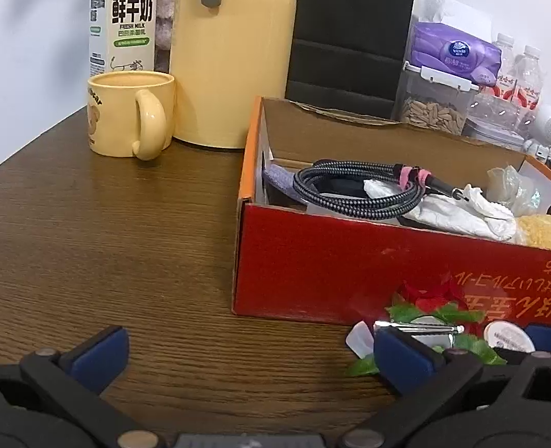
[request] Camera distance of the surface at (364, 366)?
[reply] From where the picture was taken, the surface at (364, 366) is about 7.0 in away.
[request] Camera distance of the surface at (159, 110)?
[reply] From where the picture was taken, the surface at (159, 110) is about 13.0 in away.
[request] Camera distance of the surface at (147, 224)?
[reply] From where the picture was taken, the surface at (147, 224) is about 10.8 in away.
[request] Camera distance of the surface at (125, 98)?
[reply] From where the picture was taken, the surface at (125, 98) is about 13.3 in away.
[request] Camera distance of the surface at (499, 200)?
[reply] From where the picture was taken, the surface at (499, 200) is about 14.0 in away.
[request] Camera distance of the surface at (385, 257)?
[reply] From where the picture was taken, the surface at (385, 257) is about 7.2 in away.
